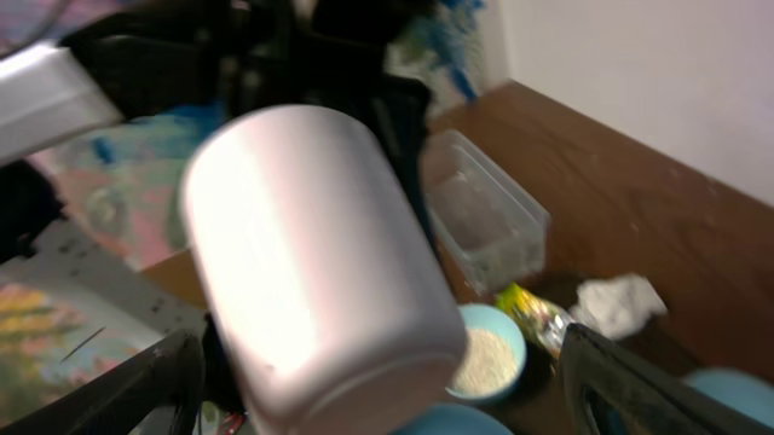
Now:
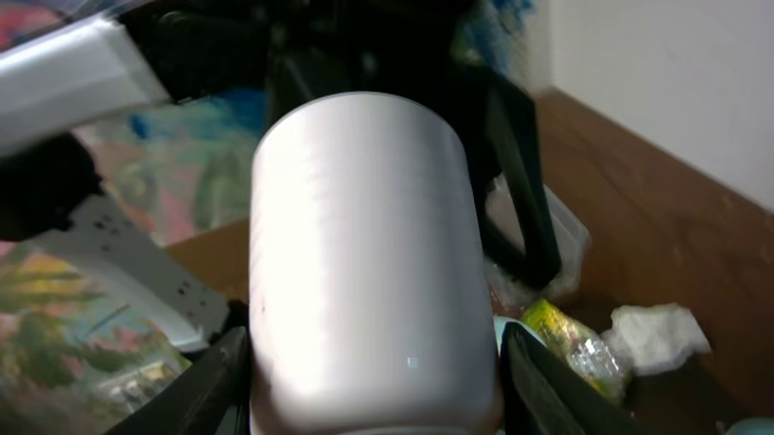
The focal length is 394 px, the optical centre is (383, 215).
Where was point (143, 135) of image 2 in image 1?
[108, 160]
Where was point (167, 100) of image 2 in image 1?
[120, 120]
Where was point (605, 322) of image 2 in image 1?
[571, 297]
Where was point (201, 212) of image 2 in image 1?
[175, 232]
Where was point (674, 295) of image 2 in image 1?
[632, 265]
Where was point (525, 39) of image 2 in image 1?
[479, 36]
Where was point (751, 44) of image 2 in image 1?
[677, 26]
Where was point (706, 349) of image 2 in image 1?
[663, 311]
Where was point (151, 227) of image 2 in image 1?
[125, 252]
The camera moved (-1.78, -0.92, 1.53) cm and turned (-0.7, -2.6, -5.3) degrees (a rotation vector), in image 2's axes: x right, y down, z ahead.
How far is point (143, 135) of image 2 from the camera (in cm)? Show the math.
In image 1: (108, 160)
Lens distortion: small
With the camera's turn undone = (108, 160) rotated by (0.7, 2.6, 5.3) degrees = (139, 133)
Shift in x = 139 - 143 = -4 px, too small to triangulate
Depth by eye ≈ 86.5 cm
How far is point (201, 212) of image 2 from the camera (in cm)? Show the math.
In image 1: (175, 232)
Lens distortion: small
With the camera's turn undone = (175, 232) rotated by (0.7, 2.6, 5.3) degrees = (197, 209)
Shift in x = 197 - 201 = -4 px, too small to triangulate
Depth by eye ≈ 100.4 cm
